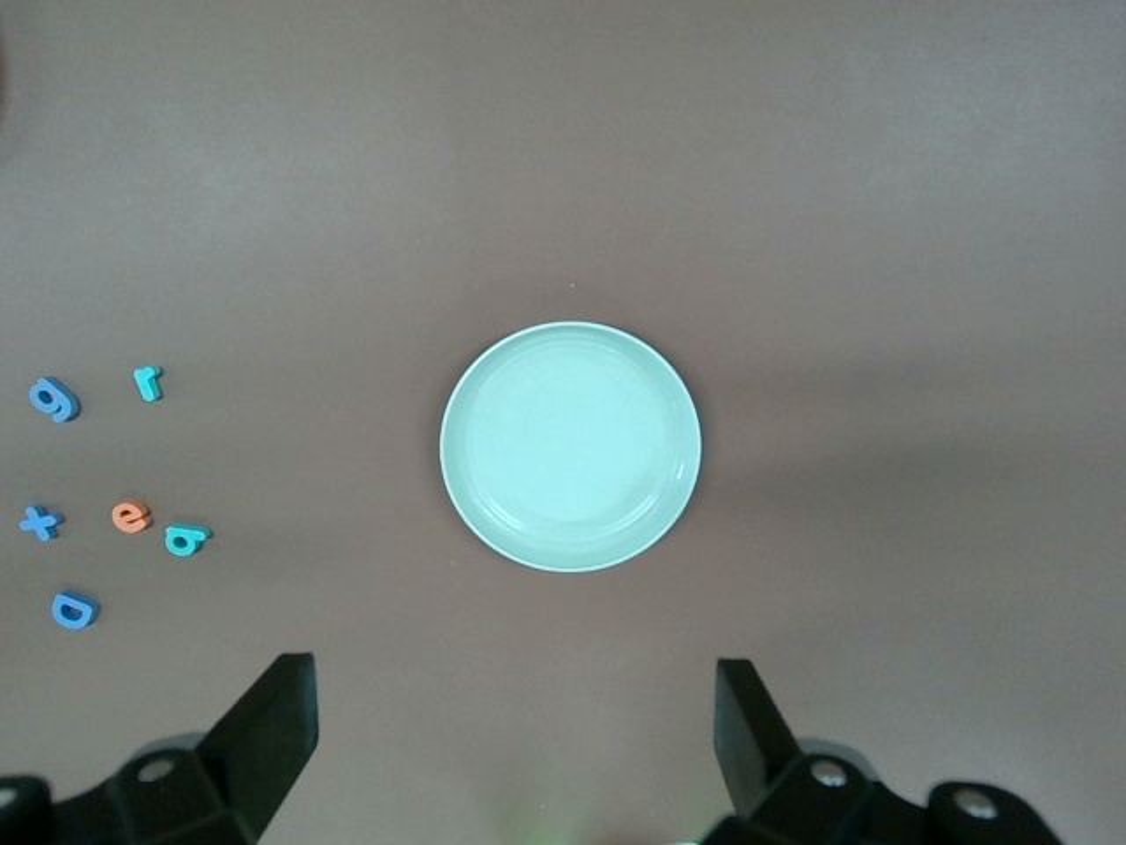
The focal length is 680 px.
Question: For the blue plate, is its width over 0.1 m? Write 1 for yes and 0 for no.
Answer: 1

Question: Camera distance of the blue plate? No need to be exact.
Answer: Around 0.53 m.

